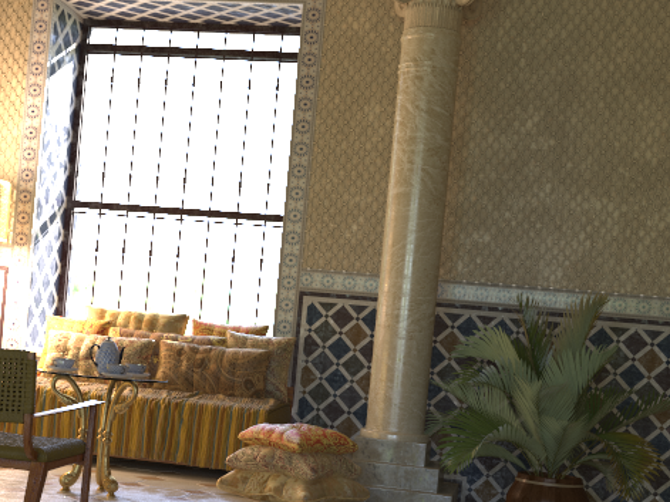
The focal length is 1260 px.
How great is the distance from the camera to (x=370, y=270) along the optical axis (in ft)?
43.4

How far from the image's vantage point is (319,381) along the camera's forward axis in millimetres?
13216

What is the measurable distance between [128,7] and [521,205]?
4950mm

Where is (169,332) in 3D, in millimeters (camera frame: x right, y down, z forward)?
(-1750, 858, 13248)

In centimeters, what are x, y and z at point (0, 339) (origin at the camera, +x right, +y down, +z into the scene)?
(-372, 98, 1378)

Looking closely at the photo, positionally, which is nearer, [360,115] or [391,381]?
[391,381]

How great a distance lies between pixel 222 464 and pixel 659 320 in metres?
4.58

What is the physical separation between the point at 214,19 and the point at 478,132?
345cm

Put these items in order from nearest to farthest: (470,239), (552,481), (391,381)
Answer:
(552,481)
(391,381)
(470,239)

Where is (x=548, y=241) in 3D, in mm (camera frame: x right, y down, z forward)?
(2157, -90, 13010)

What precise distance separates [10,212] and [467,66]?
17.1 feet

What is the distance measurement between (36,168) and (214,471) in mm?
3972

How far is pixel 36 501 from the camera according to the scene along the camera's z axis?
702 centimetres

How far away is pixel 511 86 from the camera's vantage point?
13205 millimetres

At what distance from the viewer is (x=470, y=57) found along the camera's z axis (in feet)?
43.6

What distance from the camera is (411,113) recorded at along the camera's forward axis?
12400mm

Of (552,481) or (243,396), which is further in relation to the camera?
(243,396)

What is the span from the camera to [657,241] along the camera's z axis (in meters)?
12.9

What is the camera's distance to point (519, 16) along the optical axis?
1324 cm

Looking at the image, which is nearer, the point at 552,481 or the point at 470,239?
the point at 552,481

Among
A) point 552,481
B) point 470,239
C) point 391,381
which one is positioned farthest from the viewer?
point 470,239

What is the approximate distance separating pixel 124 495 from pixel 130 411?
6.58 feet

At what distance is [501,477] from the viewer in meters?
12.9
